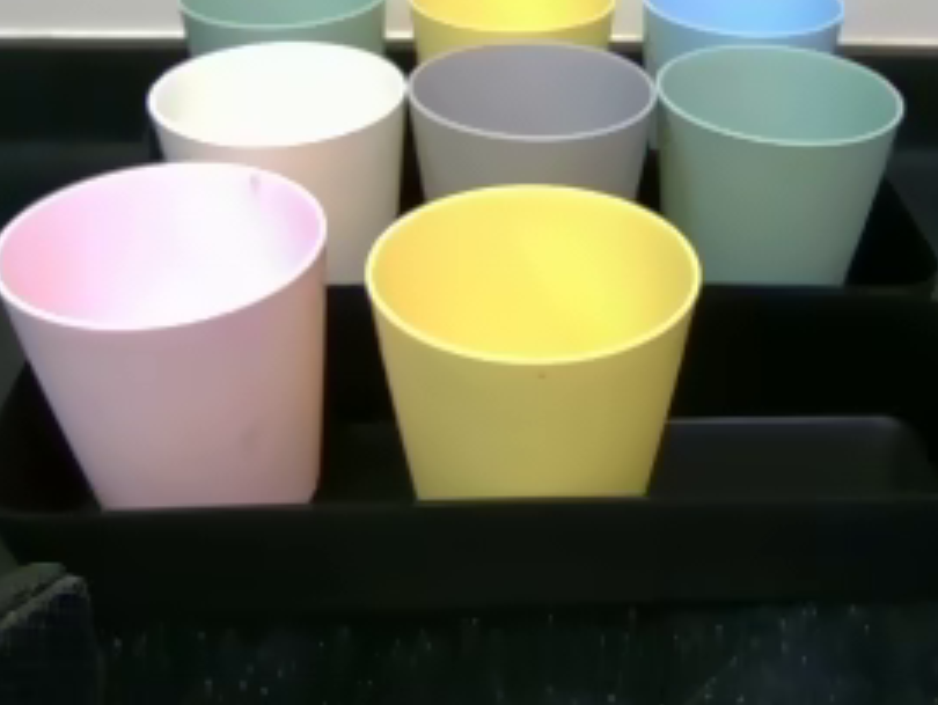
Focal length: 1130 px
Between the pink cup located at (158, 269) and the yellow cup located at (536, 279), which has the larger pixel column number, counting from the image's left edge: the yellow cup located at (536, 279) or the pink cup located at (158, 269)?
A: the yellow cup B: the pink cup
A
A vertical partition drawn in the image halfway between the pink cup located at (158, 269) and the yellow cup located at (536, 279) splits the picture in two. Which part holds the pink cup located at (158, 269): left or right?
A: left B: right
A
